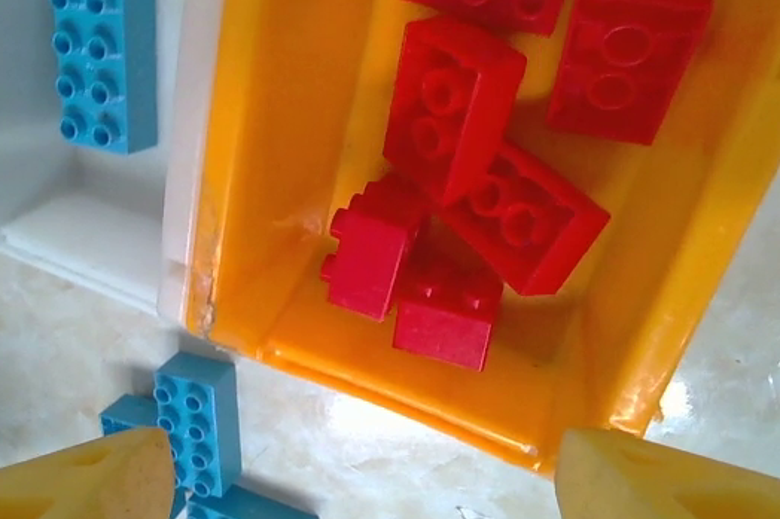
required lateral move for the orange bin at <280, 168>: Left
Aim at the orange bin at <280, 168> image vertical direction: Up
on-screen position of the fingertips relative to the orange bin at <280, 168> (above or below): Below
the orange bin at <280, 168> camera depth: 6.7 inches
